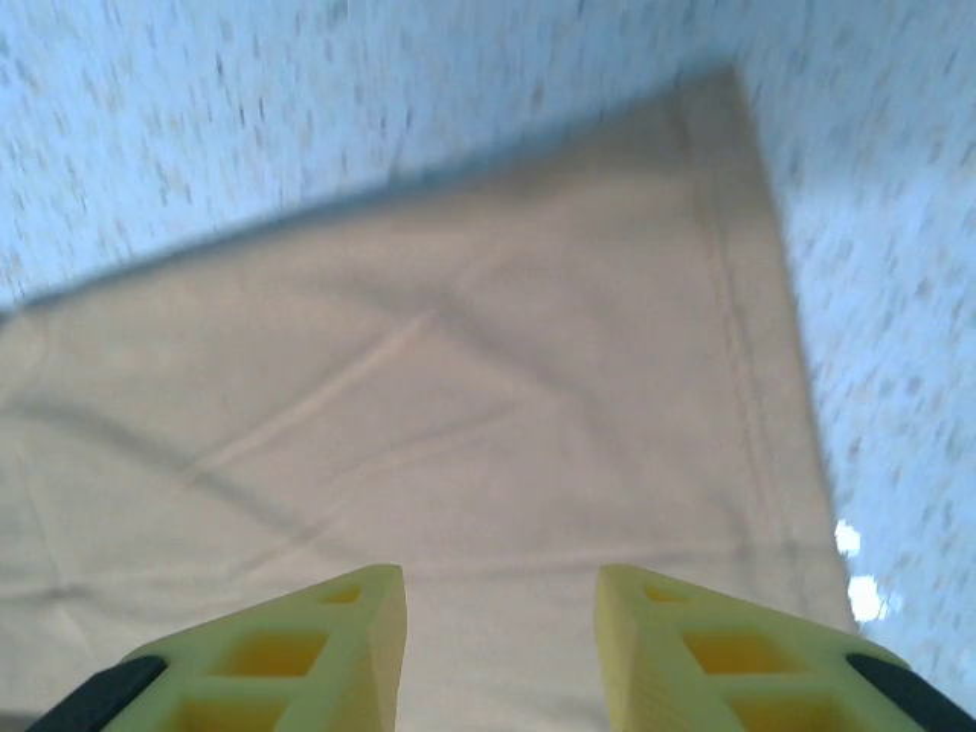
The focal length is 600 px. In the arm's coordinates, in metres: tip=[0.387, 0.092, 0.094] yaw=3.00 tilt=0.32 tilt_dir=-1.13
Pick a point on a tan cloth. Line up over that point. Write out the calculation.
Tan cloth: at (513, 382)
Where the gripper would land: (550, 437)
Offset right in the image ≈ -0.010 m
Offset up in the image ≈ 0.017 m
Image right, in the arm's axes = (cos(yaw), sin(yaw)) = (cos(3.00), sin(3.00)) = (-0.990, 0.141)
Image up, in the arm's axes = (-sin(yaw), cos(yaw)) = (-0.141, -0.990)
Move = offset right × image right + offset up × image up = -0.010 × (-0.990, 0.141) + 0.017 × (-0.141, -0.990) = (0.008, -0.018) m
Target = tip + move = (0.387, 0.092) + (0.008, -0.018) = (0.395, 0.074) m
Length of the move = √(0.008² + (-0.018)²) = 0.01970 m
Lined up already (within 0.02 m)? 0.01970 < 0.02, so yes
